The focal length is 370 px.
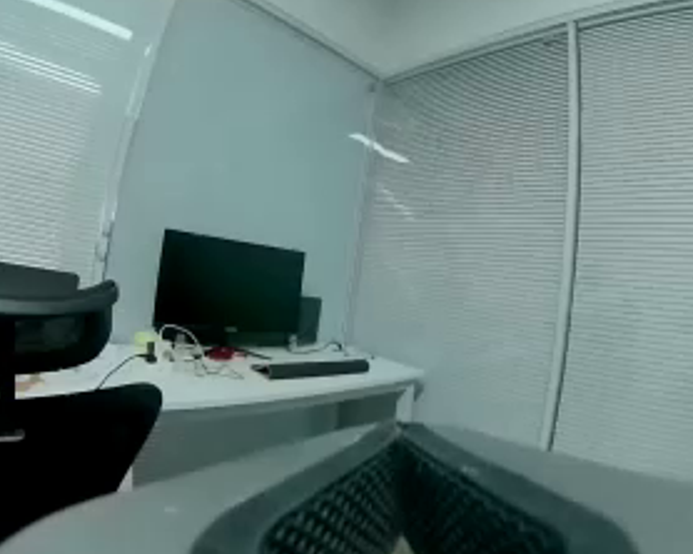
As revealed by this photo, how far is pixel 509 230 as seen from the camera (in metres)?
0.77

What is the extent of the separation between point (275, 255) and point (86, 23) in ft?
2.19

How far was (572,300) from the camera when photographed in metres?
0.68

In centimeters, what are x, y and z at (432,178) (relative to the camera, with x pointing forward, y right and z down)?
(91.6, 21.8, -25.1)

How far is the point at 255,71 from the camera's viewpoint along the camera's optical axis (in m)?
0.82

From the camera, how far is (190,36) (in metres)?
0.72

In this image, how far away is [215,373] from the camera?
713mm

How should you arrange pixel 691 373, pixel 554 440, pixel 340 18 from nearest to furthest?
pixel 691 373
pixel 554 440
pixel 340 18

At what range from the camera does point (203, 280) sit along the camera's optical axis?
812 mm

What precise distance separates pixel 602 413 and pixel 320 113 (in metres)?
0.98

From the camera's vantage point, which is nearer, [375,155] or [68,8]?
[68,8]

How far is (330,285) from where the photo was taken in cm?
101.7

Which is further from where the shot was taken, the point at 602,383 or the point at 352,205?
the point at 352,205

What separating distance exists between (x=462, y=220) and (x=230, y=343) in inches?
24.12

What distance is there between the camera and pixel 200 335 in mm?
819

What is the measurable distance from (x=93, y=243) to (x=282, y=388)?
48.7 cm

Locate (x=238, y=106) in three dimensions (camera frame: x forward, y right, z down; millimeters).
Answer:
(817, -260, -394)

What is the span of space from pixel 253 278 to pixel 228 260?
0.07m

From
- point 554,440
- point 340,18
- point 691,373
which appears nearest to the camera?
point 691,373

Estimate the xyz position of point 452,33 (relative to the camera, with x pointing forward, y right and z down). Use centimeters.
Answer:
(87.6, 28.0, -66.5)

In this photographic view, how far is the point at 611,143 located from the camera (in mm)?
607

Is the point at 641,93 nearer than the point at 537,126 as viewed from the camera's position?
Yes

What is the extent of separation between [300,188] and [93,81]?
53.6cm
